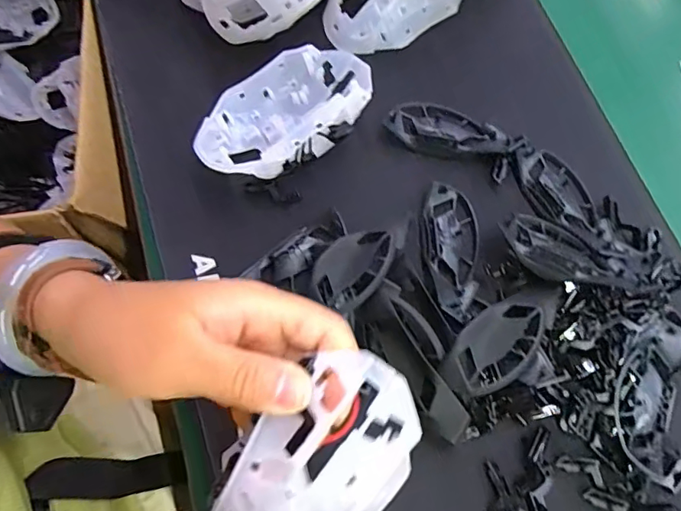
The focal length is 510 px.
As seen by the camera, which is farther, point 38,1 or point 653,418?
point 38,1

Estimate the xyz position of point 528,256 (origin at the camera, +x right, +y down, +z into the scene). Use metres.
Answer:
(0.106, 0.001, 0.281)

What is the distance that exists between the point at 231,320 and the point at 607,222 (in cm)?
22.8

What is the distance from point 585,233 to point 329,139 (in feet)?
0.540

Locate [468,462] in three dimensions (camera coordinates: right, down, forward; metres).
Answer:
(0.070, 0.113, 0.273)

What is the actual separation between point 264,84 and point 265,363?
0.675ft

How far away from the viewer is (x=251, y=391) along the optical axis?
0.625 feet

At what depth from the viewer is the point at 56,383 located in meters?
0.287

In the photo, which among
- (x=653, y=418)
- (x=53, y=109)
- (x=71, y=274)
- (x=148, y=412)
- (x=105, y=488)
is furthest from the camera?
(x=53, y=109)

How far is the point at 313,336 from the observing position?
212 mm

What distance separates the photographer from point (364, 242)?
0.299 metres

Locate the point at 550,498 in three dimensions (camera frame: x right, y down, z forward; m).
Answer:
(0.111, 0.128, 0.264)

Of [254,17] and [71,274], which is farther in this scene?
[254,17]

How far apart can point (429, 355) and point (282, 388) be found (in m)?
0.107

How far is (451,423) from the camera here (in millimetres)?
262

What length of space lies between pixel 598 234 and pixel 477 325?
0.315ft

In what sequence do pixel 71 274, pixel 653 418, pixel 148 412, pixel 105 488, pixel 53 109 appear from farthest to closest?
pixel 53 109 > pixel 148 412 > pixel 105 488 > pixel 653 418 > pixel 71 274

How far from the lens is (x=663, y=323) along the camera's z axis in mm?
277

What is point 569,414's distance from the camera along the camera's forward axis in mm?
271

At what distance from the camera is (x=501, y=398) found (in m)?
0.276

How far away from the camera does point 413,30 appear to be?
35.1 cm

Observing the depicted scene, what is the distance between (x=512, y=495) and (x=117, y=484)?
247mm

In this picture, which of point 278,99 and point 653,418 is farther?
point 278,99
